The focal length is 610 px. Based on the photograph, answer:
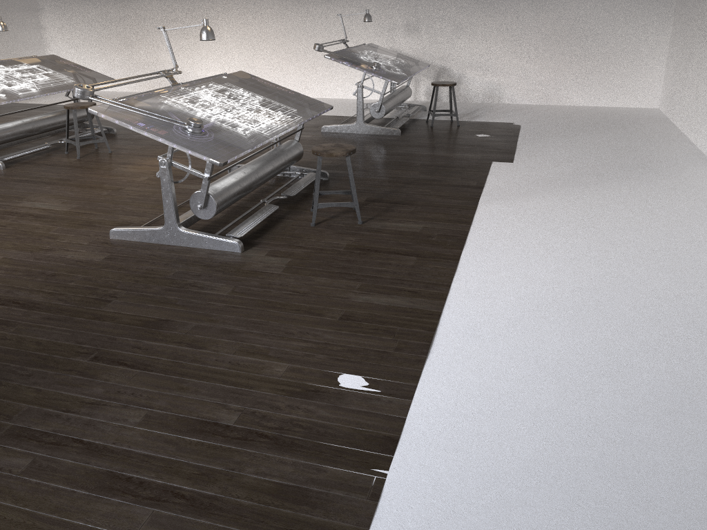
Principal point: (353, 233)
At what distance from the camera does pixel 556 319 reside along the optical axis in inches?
119

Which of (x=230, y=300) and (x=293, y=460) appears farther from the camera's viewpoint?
(x=230, y=300)

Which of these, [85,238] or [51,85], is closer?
[85,238]

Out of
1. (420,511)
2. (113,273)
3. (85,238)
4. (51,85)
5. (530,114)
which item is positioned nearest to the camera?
(420,511)

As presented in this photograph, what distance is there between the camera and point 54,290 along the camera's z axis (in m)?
3.40

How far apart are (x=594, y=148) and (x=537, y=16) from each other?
3142 millimetres

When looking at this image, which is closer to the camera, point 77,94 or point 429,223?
point 77,94

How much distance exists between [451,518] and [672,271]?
2.36 m

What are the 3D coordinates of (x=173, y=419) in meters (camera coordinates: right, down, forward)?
(-0.69, 0.71, 2.34)

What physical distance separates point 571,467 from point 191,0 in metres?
9.86

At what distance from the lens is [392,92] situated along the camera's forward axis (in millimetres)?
7912

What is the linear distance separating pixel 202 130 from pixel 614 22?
6.85 metres

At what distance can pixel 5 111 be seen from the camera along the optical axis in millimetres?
9148

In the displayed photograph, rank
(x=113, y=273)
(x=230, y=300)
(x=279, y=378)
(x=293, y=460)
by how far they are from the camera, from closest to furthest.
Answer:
1. (x=293, y=460)
2. (x=279, y=378)
3. (x=230, y=300)
4. (x=113, y=273)

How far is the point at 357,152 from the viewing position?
6375 millimetres

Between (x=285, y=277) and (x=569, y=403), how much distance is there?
5.64 feet

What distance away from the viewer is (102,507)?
194 cm

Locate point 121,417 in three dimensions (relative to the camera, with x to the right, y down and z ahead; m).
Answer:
(-0.89, 0.71, 2.36)

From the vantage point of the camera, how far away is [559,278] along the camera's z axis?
3.47 metres

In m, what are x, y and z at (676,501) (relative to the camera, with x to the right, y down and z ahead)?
(1.02, 0.85, 1.93)

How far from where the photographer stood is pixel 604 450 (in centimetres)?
215

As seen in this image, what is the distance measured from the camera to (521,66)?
29.5 feet

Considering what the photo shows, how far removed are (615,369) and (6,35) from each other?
11186 mm
